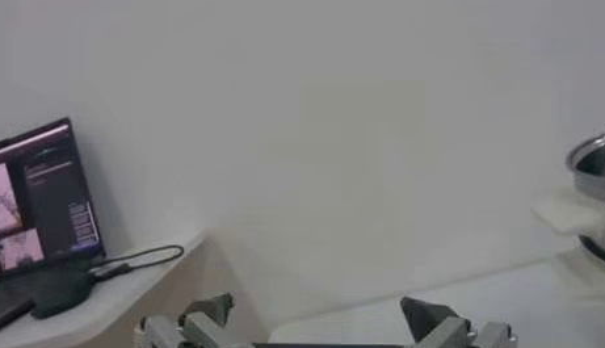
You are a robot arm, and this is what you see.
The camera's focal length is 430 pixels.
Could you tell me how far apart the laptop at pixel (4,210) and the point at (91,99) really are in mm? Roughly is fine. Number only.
264
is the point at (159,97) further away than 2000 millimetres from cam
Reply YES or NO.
NO
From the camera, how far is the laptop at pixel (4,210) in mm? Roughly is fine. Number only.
782
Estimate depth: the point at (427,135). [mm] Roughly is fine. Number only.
687
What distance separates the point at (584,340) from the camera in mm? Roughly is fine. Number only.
483
